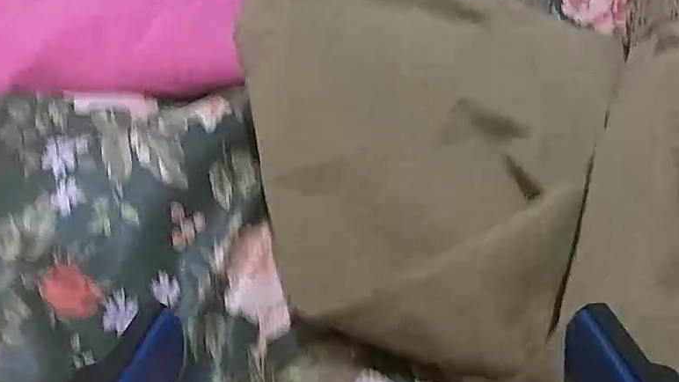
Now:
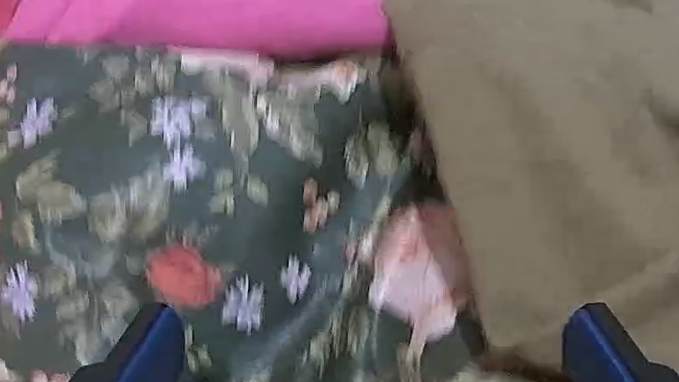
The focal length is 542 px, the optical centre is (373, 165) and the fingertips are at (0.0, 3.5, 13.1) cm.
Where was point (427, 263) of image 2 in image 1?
[272, 271]
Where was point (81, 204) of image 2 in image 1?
out of view
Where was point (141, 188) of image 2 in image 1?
[32, 215]
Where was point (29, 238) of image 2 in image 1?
out of view
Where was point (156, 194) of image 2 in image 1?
[44, 219]
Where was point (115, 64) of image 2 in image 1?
[19, 109]
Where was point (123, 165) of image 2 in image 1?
[18, 195]
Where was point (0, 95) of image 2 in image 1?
out of view
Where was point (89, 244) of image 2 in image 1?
out of view
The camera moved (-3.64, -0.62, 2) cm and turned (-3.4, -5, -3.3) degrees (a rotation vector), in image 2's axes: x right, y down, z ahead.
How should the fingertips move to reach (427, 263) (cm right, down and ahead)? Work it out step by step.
In image 1: (272, 271)
Lens distortion: small
With the camera's turn undone = (272, 271) rotated by (3.4, 5, 3.3) degrees = (316, 232)
Parallax in x = 316 - 427 = -111 px
Pixels from centre = 316 - 373 = -57 px
Depth = (focal length * move right - pixels from centre * move ahead) / parallax = (542 * (-3.64) - (-57) * 2) / (-111) = (-1972.88 - (-114)) / (-111) = -1858.88 / (-111) = 16.7 cm
Right of the camera = (x - centre x) * depth / focal length = (427 - 373) * 16.7 / 542 = 1.7 cm
Down from the camera = (y - centre y) * depth / focal length = (263 - 165) * 16.7 / 542 = 3.0 cm
From the fingertips = (right, down, depth) - fingertips = (1.7, 3.0, 16.7) - (0.0, 3.5, 13.1) = (1.7, -0.5, 3.6) cm
Between the fingers? no
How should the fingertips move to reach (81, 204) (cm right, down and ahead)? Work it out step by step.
In image 1: out of view, so can't triangulate
Depth by eye ≈ 15.3 cm
Right of the camera ≈ -9.2 cm
Down from the camera ≈ 1.2 cm
From the fingertips = (right, down, depth) - fingertips = (-9.2, 1.2, 15.3) - (0.0, 3.5, 13.1) = (-9.2, -2.3, 2.2) cm
Between the fingers? no
